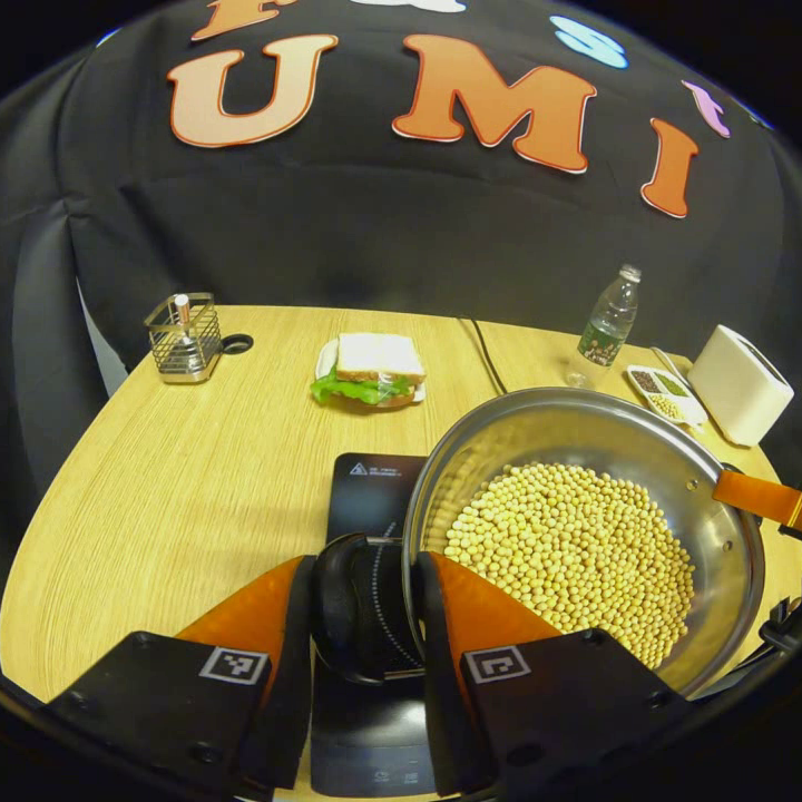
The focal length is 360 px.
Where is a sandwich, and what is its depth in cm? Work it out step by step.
Location: (377, 374)
Endpoints: (331, 367), (423, 373)
Span in pixels = sqrt((423 - 331)^2 + (373 - 367)^2) = 92 px
Actual span ≈ 11.3 cm
Depth = focal length * actual span / span in pixels = 360 * 11.3 / 92 = 44.2 cm
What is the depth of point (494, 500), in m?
0.217
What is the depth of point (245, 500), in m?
0.322
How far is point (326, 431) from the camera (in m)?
0.407
